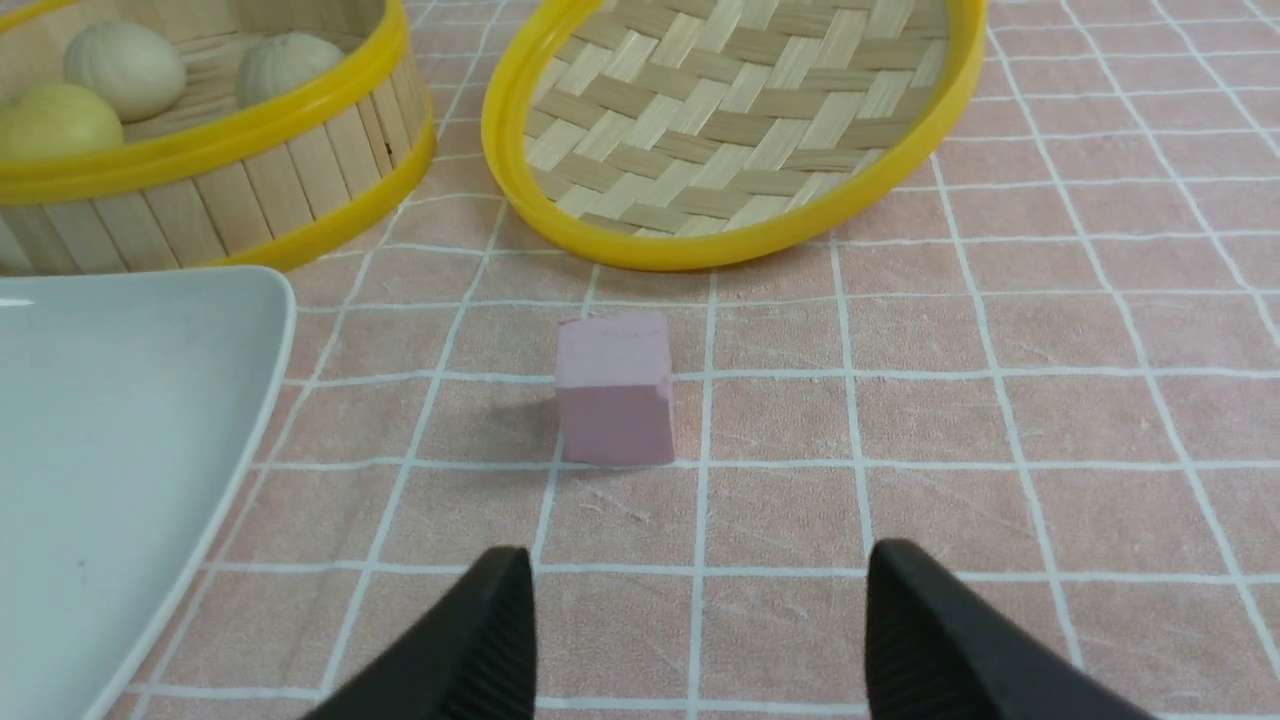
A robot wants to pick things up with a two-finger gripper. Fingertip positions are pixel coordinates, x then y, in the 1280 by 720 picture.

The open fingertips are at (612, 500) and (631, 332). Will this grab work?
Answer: Yes

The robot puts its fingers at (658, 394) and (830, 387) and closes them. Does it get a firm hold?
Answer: No

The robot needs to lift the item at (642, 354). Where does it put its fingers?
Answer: [[536, 415], [707, 404]]

